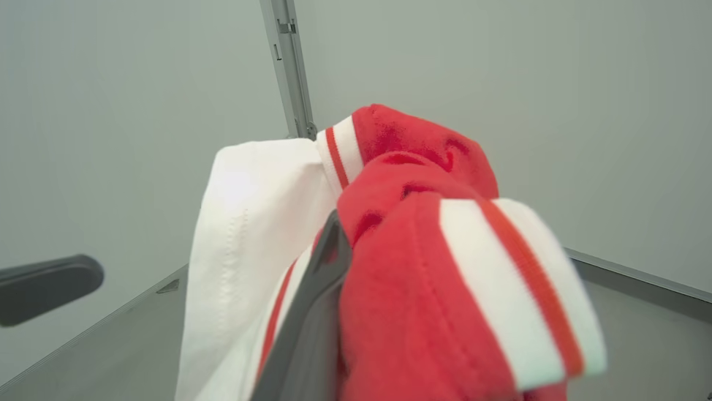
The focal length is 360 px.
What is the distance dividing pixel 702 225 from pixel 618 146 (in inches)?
7.28

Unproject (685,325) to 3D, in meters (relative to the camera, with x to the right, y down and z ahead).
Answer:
(0.628, 0.237, 0.656)

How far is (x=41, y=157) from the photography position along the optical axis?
1.838 ft

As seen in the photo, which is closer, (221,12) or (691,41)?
(691,41)

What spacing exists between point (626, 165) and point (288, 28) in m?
0.795

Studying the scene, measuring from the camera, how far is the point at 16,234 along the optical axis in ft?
1.809

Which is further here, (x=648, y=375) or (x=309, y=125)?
(x=309, y=125)

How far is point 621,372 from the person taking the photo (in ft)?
1.968

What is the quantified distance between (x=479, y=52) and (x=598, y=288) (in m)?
0.534

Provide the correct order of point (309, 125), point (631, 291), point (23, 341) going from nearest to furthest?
1. point (23, 341)
2. point (631, 291)
3. point (309, 125)

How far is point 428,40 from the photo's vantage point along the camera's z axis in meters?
0.716

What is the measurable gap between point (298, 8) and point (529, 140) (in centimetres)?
61.0

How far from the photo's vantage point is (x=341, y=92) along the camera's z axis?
2.975 ft

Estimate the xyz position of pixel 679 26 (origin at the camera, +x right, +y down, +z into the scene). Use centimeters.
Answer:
(44.4, -23.9, 48.9)

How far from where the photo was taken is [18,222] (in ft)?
1.805

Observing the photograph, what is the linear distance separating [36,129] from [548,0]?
0.844 m

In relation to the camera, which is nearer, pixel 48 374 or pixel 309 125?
pixel 48 374

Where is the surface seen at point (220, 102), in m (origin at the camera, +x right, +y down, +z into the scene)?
(-0.300, -0.217, 0.788)

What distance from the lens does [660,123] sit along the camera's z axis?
55.1cm

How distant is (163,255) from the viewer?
29.90 inches

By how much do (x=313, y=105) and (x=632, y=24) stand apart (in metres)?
0.697

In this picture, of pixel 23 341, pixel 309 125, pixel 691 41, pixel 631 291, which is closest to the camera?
pixel 691 41

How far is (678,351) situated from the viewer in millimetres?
615
